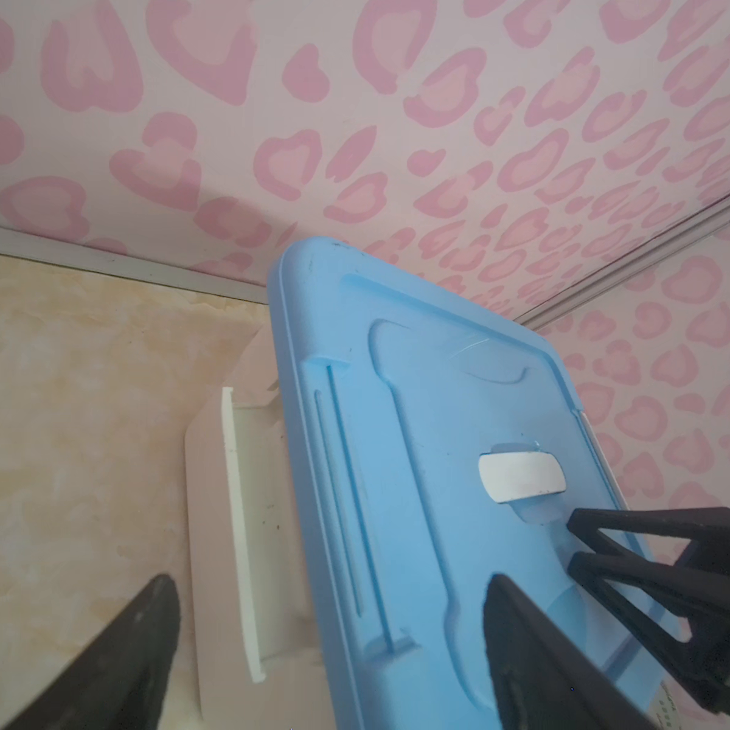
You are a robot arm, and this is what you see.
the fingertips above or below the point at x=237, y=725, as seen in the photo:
Above
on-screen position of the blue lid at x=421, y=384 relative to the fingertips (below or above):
Above
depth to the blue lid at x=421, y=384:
21.1 cm
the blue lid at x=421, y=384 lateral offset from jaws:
Right: 5.1 cm
